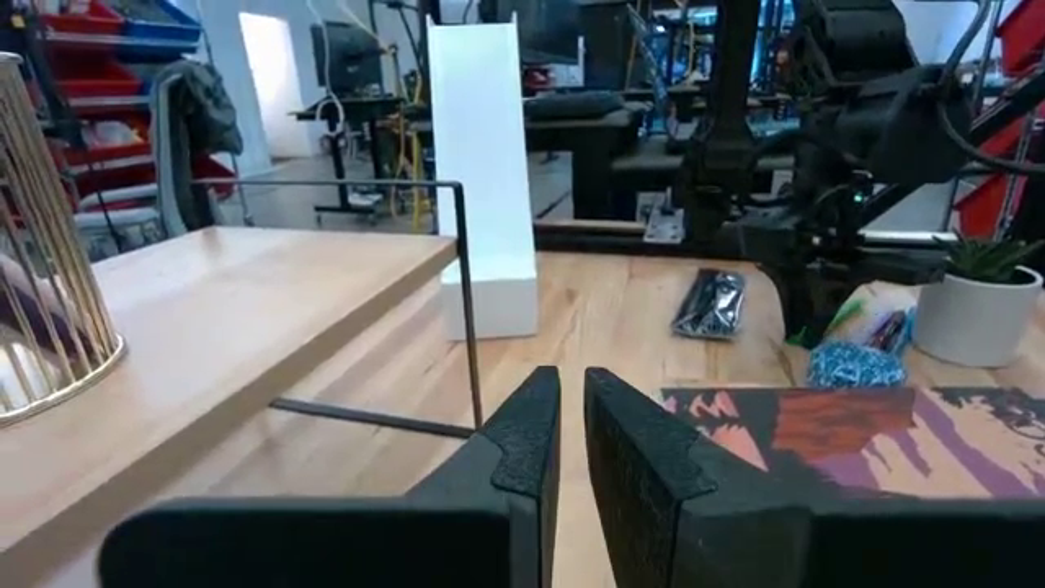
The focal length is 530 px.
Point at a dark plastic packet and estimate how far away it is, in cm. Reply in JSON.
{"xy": [712, 304], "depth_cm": 55.5}
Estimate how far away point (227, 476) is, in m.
0.35
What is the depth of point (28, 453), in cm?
14.7
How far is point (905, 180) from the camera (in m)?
0.35
